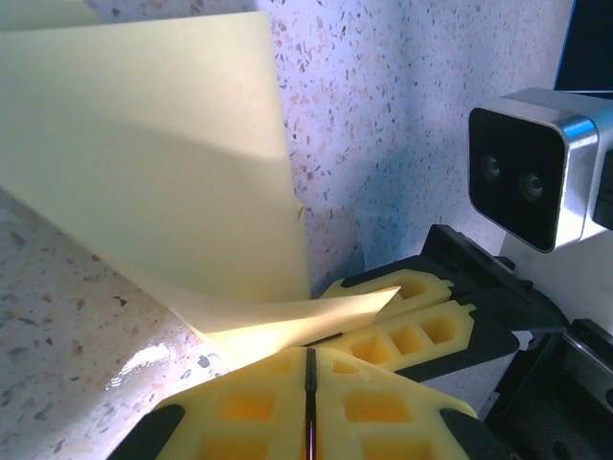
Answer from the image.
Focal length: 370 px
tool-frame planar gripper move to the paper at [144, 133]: left: 35 mm, then up: 55 mm
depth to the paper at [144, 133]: 77 mm
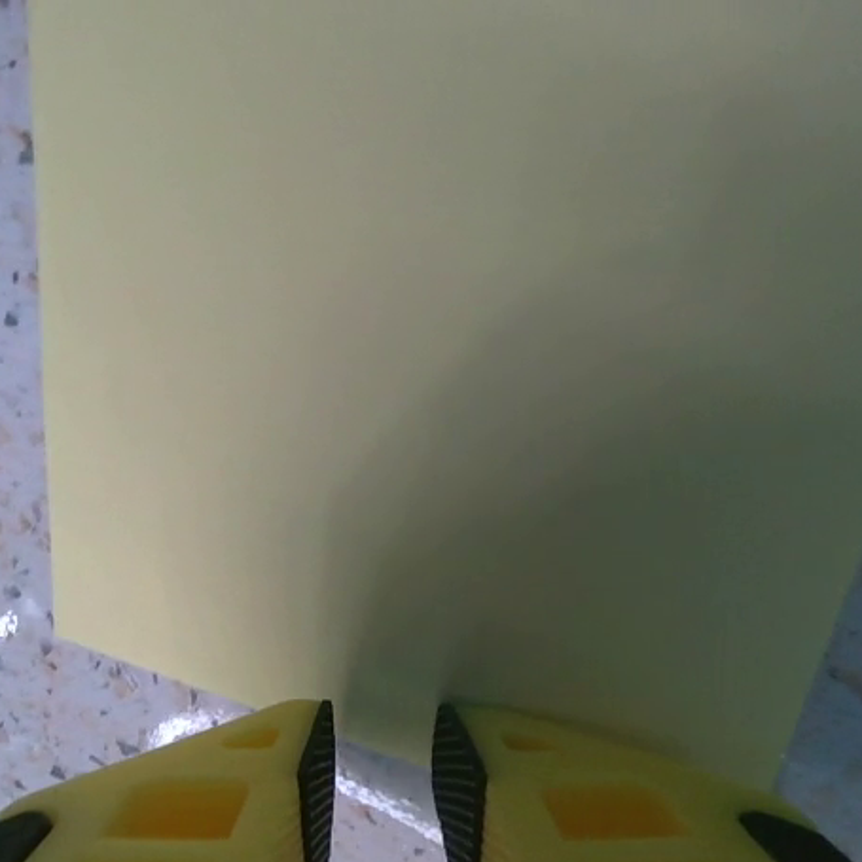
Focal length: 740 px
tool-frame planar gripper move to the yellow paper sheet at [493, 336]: right: 10 mm, then up: 50 mm
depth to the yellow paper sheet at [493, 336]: 75 mm
